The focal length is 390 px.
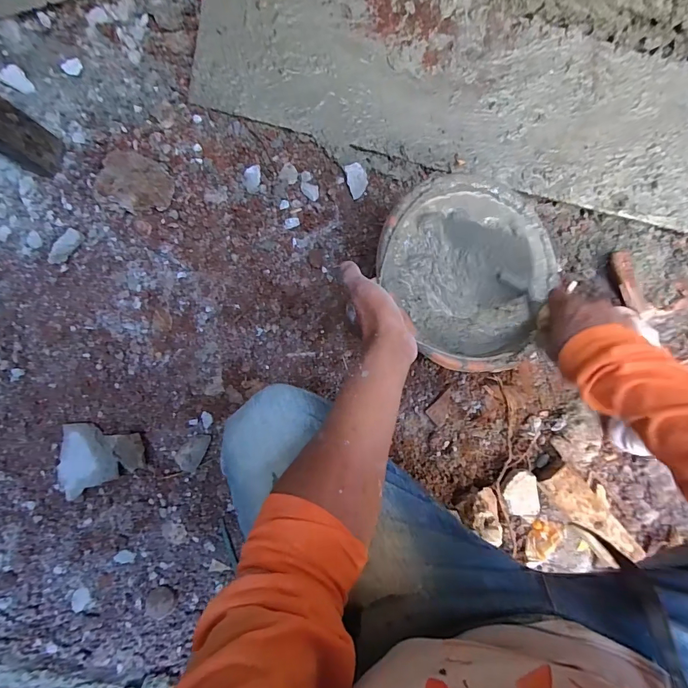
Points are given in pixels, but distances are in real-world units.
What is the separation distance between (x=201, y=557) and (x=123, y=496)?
157 mm

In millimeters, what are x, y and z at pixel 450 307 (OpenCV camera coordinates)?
(142, -48, 521)

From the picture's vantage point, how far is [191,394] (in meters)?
0.629

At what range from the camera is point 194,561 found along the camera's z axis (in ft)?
2.033

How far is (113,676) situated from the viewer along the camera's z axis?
56.5 centimetres

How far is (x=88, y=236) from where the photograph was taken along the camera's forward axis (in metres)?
0.611

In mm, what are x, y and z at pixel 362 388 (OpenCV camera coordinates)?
(17, 40, 353)

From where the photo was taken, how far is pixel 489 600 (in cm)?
34.6

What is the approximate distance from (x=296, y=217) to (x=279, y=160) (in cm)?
9.7

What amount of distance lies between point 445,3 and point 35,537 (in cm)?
105.3

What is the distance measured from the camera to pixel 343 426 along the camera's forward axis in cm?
33.7

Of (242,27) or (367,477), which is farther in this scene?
(242,27)

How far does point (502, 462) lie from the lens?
0.684m

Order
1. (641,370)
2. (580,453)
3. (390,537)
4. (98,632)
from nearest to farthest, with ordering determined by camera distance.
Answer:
(641,370) < (390,537) < (98,632) < (580,453)

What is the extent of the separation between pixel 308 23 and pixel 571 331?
606 millimetres

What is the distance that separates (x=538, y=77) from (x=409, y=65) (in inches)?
8.45

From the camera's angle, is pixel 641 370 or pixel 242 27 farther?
pixel 242 27

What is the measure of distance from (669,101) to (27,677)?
52.28 inches

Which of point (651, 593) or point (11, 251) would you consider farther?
point (11, 251)

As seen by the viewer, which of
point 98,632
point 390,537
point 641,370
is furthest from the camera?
point 98,632

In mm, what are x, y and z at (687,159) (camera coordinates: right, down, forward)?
(590, -317, 673)

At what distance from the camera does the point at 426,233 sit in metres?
0.516

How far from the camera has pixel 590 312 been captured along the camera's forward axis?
15.35 inches
